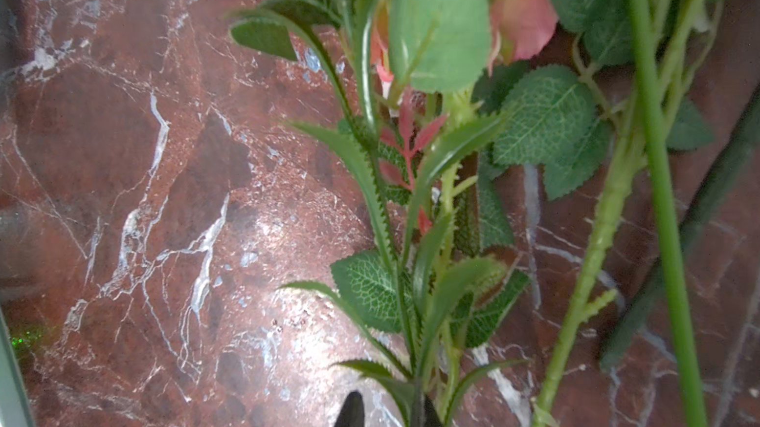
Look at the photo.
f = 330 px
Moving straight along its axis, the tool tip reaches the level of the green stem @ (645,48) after 6 centimeters.
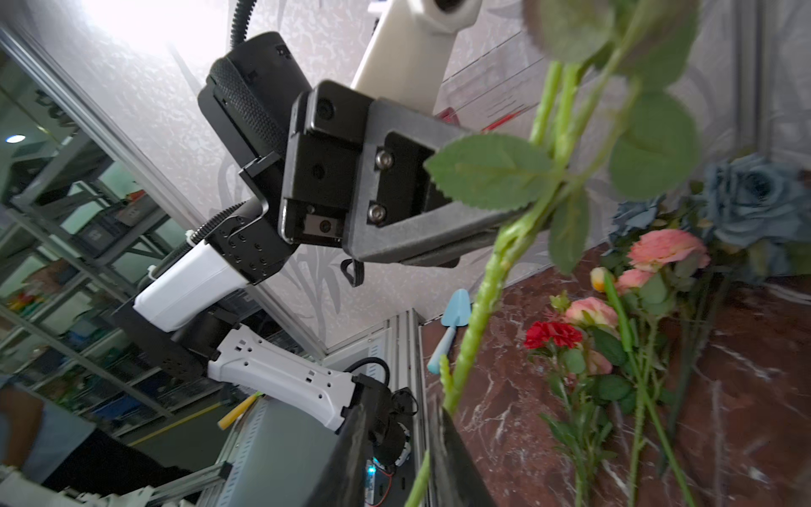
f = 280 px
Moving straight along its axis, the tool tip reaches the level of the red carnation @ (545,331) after 25 centimeters.
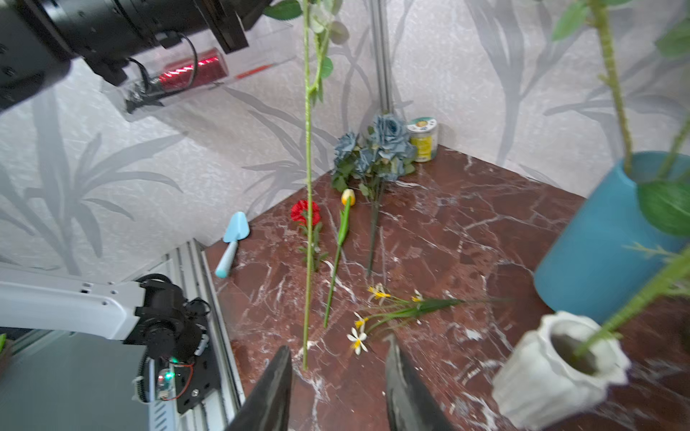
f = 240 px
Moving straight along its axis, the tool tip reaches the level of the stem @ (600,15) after 20 centimeters.
